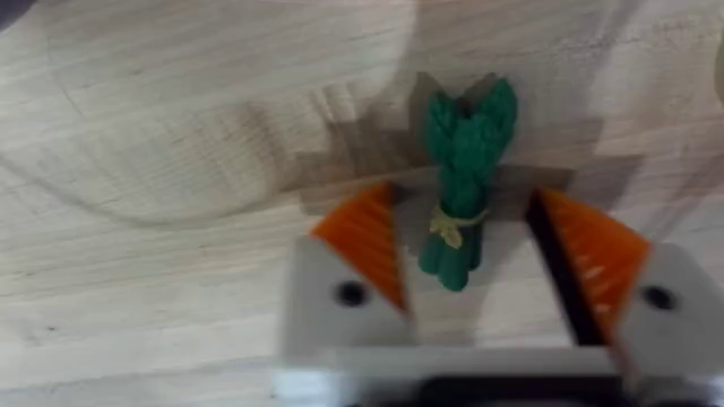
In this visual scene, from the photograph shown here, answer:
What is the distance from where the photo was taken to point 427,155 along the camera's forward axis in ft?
0.576

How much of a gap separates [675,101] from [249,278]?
0.671 ft

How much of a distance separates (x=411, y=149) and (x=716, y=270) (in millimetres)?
180

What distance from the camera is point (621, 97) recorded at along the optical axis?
16.3cm

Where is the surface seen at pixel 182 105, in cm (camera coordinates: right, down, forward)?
(-7.0, -4.0, 16.3)

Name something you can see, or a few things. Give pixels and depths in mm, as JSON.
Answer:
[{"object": "small dark green toy vegetable", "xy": [463, 193], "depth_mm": 166}]

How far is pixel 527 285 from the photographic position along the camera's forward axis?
216 millimetres

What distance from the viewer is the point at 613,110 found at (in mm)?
166

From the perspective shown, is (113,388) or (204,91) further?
(113,388)

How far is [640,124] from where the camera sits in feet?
0.556

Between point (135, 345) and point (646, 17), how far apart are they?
0.947 ft

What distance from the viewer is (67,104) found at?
16.2cm

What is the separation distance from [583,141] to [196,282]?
0.635 ft

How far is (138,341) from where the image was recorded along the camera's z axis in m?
0.236

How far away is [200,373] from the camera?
0.251 metres

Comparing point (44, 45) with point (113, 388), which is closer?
point (44, 45)

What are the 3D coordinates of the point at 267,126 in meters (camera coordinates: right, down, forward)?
(-0.037, -0.033, 0.168)
